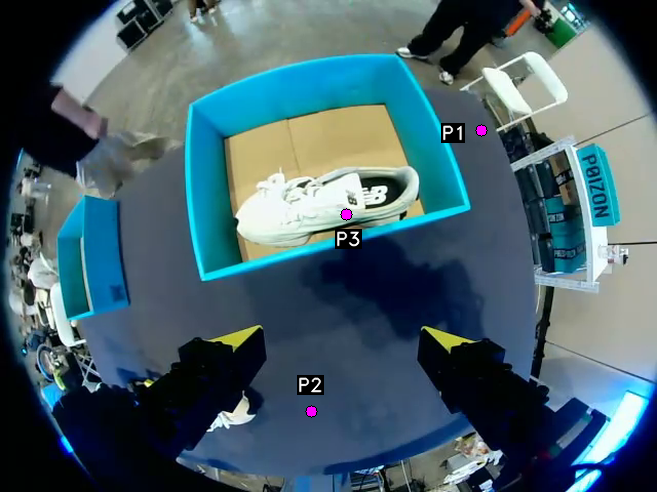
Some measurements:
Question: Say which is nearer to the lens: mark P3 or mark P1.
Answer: mark P3

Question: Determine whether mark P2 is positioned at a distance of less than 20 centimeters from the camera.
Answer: no

